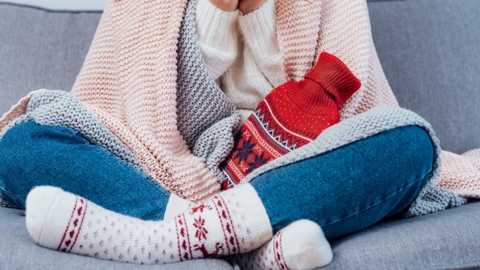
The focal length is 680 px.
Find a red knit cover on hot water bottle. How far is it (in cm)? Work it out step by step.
Location: (290, 118)
Edges: (222, 180), (348, 68)
Apparent size = sqrt((348 - 222)^2 + (180 - 68)^2) = 169 px
Physical size: about 26.2 cm
Depth = focal length * physical size / apparent size = 680 * 26.2 / 169 = 105.4 cm
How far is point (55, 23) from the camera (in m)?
1.40
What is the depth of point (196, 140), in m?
1.12
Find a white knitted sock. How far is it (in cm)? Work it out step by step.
Location: (148, 238)
Edges: (26, 225), (270, 229)
Apparent size = sqrt((270 - 26)^2 + (229 - 225)^2) = 244 px
Physical size: about 30.6 cm
Depth = focal length * physical size / apparent size = 680 * 30.6 / 244 = 85.3 cm
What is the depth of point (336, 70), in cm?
104.8
